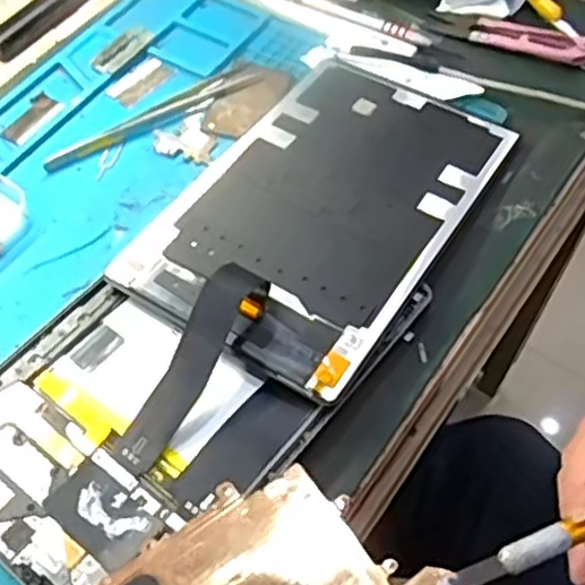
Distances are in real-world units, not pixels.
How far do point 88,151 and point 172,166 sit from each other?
48mm

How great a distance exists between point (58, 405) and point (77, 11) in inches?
11.42

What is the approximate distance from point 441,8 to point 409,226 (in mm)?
192

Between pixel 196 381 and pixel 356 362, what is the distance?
0.226ft

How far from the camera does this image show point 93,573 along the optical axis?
27.8 cm

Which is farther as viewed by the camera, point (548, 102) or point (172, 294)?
point (548, 102)

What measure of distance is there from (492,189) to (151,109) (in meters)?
0.193

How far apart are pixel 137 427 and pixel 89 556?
54 mm

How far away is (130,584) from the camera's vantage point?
0.222 metres

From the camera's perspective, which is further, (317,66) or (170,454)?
(317,66)

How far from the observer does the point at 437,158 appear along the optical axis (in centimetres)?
40.0

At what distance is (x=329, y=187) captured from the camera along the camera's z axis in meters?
0.388

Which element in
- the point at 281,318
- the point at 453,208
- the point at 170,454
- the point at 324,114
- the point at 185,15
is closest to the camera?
the point at 170,454

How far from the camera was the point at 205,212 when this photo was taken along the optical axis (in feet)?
1.211

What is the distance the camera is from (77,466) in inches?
11.91

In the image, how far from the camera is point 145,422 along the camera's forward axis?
31.2cm

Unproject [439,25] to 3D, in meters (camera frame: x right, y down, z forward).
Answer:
(0.090, -0.164, 0.474)

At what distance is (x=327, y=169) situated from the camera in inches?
15.55

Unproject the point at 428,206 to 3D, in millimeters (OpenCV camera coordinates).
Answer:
(67, -43, 380)

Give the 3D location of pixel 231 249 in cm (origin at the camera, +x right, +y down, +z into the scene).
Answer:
(-2.9, -2.0, 35.9)

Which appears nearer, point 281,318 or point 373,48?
point 281,318

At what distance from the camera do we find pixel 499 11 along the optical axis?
479mm

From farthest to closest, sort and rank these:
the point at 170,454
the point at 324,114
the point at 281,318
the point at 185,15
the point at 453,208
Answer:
1. the point at 185,15
2. the point at 324,114
3. the point at 453,208
4. the point at 281,318
5. the point at 170,454
